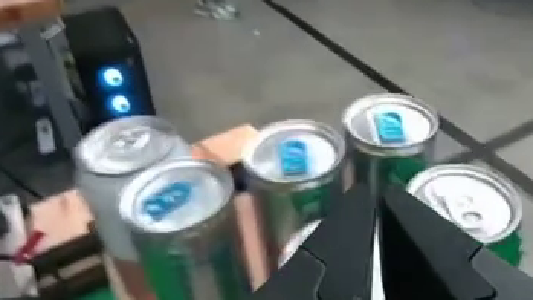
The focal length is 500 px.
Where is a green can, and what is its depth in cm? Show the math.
Location: (463, 190)
Edges: (431, 167), (518, 229)
Apparent size = √((518 - 431)² + (229 - 167)²) = 107 px
Physical size ≈ 5.2 cm
Depth = focal length × physical size / apparent size = 500 × 5.2 / 107 = 24.3 cm
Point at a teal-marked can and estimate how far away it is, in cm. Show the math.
Location: (391, 123)
Edges: (350, 149), (436, 133)
Apparent size = √((436 - 350)² + (149 - 133)²) = 87 px
Physical size ≈ 4.7 cm
Depth = focal length × physical size / apparent size = 500 × 4.7 / 87 = 27.0 cm
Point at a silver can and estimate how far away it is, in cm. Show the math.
Location: (177, 198)
Edges: (136, 246), (236, 229)
Apparent size = √((236 - 136)² + (246 - 229)²) = 101 px
Physical size ≈ 4.6 cm
Depth = focal length × physical size / apparent size = 500 × 4.6 / 101 = 22.8 cm
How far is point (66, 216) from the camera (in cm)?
61.8
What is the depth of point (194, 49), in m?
2.768
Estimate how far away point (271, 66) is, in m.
2.576
